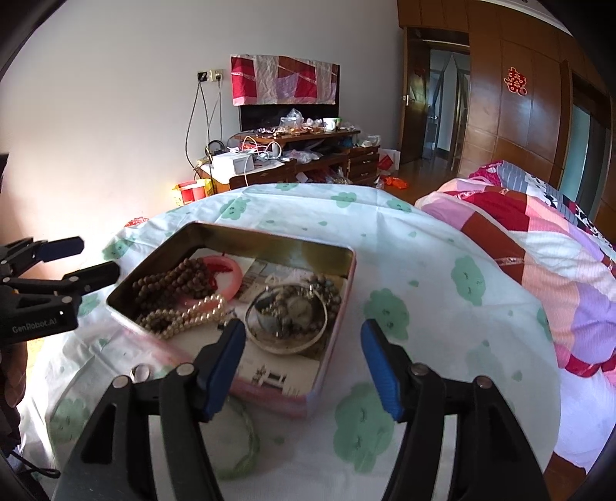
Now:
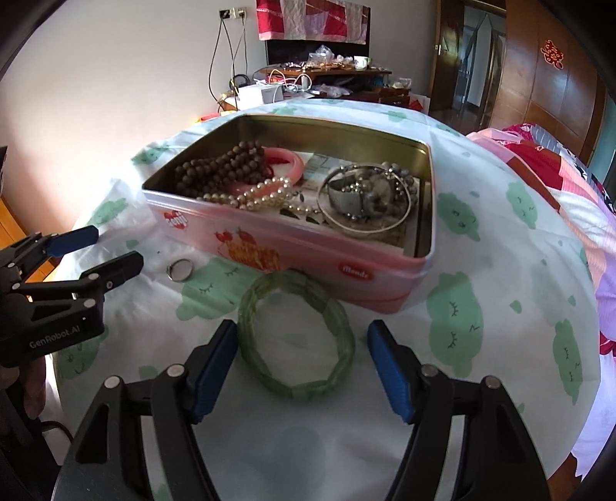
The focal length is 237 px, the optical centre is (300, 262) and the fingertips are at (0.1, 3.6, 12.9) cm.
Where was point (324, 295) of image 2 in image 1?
[241, 410]
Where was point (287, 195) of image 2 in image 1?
[221, 314]
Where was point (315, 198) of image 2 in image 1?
[245, 315]
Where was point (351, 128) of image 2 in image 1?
[284, 239]
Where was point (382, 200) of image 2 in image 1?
[300, 320]
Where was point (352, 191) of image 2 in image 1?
[271, 315]
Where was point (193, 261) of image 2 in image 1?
[150, 366]
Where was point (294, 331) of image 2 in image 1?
[222, 431]
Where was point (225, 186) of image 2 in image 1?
[174, 299]
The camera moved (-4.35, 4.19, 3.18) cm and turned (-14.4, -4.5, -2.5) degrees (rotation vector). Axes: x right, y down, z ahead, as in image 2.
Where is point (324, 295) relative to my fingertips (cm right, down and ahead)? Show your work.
Same point in image 1: (241, 410)
Lens distortion: too large to triangulate
Estimated depth ≈ 12.4 cm
Right of the camera = (x - centre x) · depth / focal length = (324 - 300) · 12.4 / 237 = 1.3 cm
Down from the camera = (y - centre y) · depth / focal length = (295 - 262) · 12.4 / 237 = 1.7 cm
Offset = (right, down, depth) - fingertips = (1.3, 1.7, 12.4) - (0.1, 3.6, 12.9) = (1.2, -1.9, -0.5) cm
Is that point where the fingertips would close? no
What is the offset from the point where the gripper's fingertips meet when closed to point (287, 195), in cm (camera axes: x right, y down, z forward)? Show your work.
Same point in image 1: (221, 314)
Lens distortion: too large to triangulate
Estimated depth ≈ 17.1 cm
Right of the camera ≈ -1.0 cm
Down from the camera ≈ -5.0 cm
Offset = (right, down, depth) - fingertips = (-1.0, -5.0, 17.1) - (0.1, 3.6, 12.9) = (-1.1, -8.6, 4.2) cm
Is that point where the fingertips would close? no
